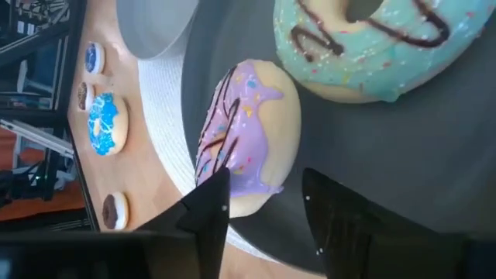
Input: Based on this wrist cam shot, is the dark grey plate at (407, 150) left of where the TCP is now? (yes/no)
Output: No
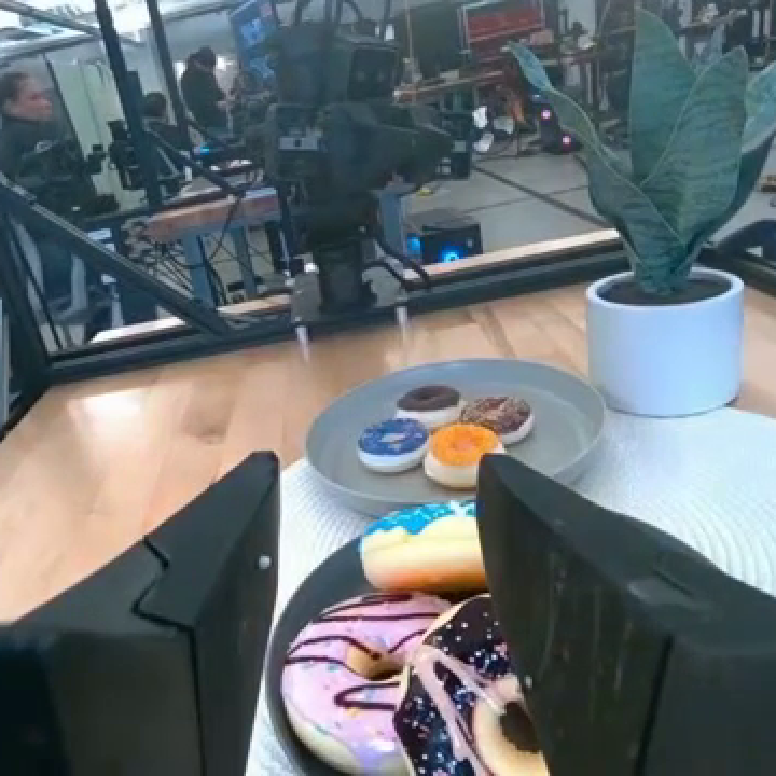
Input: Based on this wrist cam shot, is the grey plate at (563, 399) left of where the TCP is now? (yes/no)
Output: No
